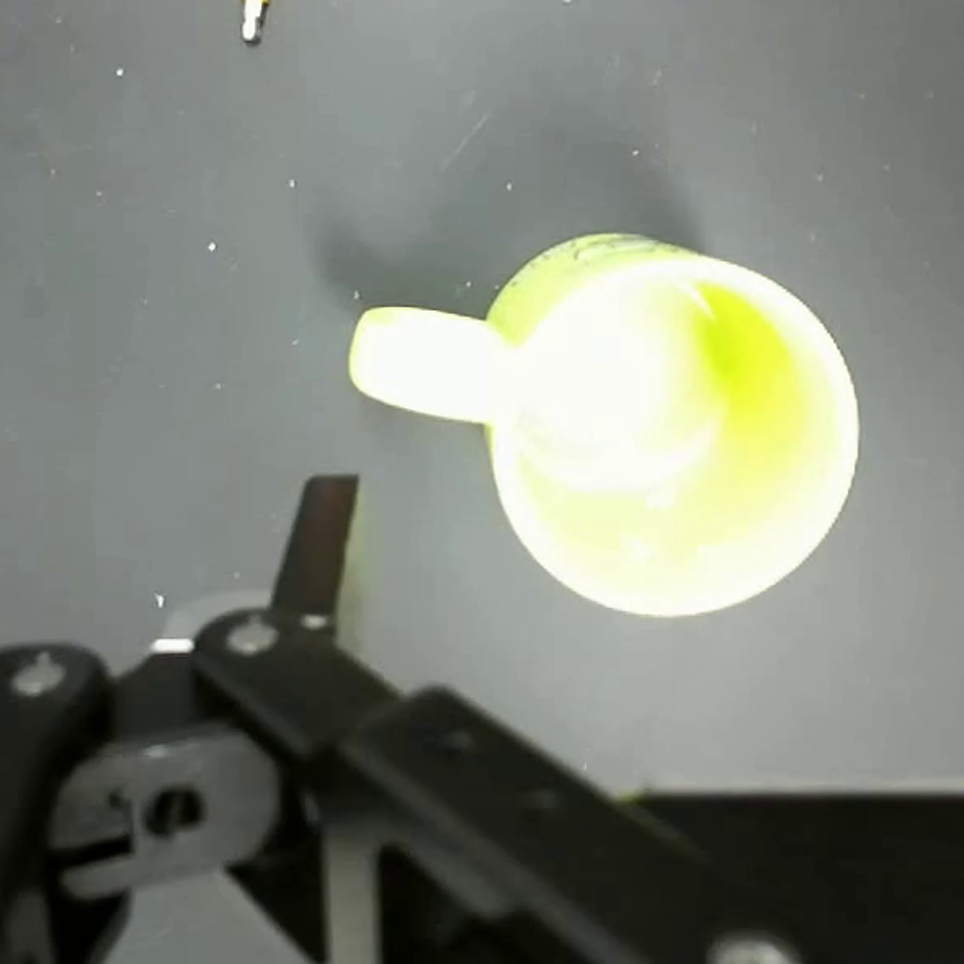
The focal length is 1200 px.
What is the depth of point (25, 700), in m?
0.103
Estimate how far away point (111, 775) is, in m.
0.108
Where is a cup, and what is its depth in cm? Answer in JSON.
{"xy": [677, 440], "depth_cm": 37.1}
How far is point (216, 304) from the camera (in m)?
0.365
